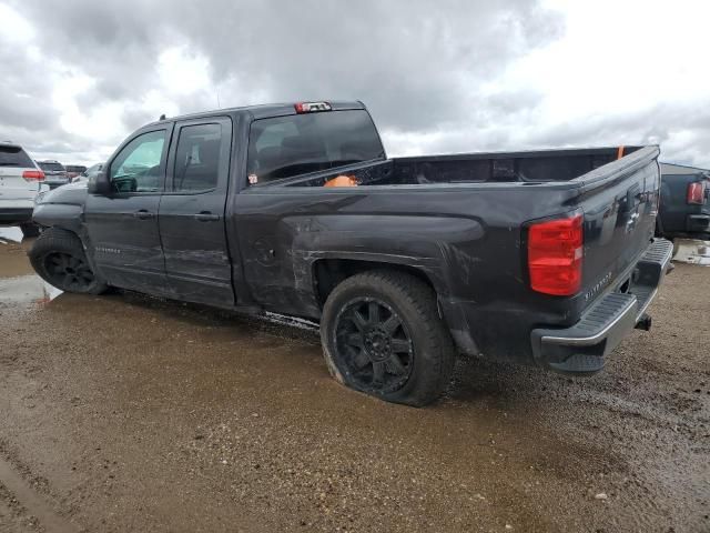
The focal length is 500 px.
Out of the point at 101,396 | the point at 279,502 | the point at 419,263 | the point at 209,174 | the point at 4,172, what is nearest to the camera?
the point at 279,502

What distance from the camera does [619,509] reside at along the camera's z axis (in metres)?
2.17

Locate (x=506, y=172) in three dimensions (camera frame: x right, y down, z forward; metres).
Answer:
(1.30, -0.81, 4.33)

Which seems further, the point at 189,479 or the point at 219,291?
the point at 219,291

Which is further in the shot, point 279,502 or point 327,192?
point 327,192

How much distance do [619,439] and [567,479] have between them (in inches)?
21.6

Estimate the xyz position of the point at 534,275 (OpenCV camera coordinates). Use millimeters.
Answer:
(837, 44, 2350)

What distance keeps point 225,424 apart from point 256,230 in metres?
1.28

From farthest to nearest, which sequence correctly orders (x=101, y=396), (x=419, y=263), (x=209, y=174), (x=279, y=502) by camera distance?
(x=209, y=174)
(x=101, y=396)
(x=419, y=263)
(x=279, y=502)

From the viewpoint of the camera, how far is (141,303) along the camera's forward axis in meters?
5.31

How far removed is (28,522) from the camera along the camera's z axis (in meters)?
2.09

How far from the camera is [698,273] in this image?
7.14 m

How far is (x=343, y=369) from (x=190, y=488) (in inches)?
46.5

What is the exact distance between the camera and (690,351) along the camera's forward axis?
3936 mm

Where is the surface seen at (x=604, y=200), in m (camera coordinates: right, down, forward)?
(1.26, -0.33, 2.54)

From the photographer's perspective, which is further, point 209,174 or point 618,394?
point 209,174

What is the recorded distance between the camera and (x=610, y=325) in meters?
2.40

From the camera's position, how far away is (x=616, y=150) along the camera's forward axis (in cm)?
388

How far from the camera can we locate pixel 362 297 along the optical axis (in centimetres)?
297

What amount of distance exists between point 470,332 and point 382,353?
0.59m

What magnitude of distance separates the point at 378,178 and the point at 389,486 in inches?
115

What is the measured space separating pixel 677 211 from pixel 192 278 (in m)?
6.44

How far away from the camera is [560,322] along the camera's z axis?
2.38 metres
